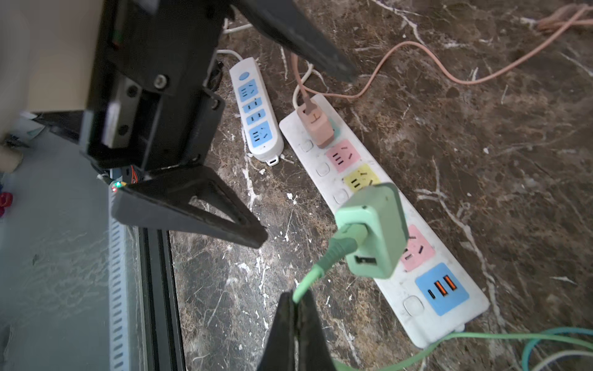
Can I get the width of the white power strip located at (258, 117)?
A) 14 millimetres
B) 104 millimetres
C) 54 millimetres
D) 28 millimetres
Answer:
C) 54 millimetres
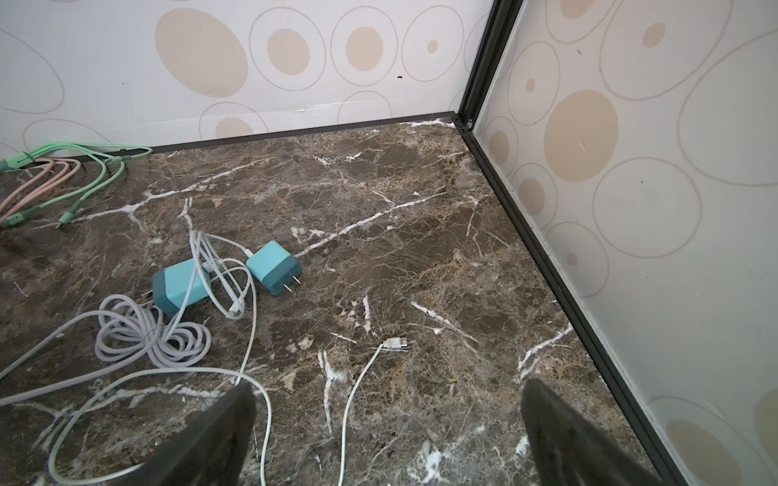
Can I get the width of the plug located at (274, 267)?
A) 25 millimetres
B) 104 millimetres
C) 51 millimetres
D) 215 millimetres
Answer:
C) 51 millimetres
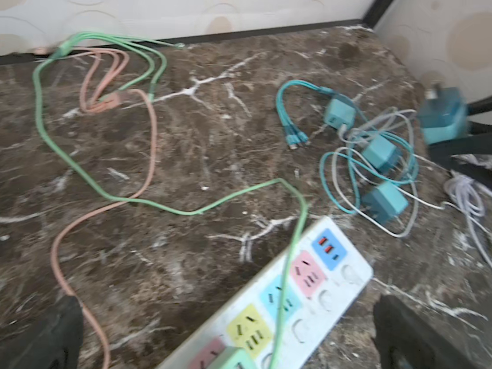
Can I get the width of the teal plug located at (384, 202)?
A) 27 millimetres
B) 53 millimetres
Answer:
B) 53 millimetres
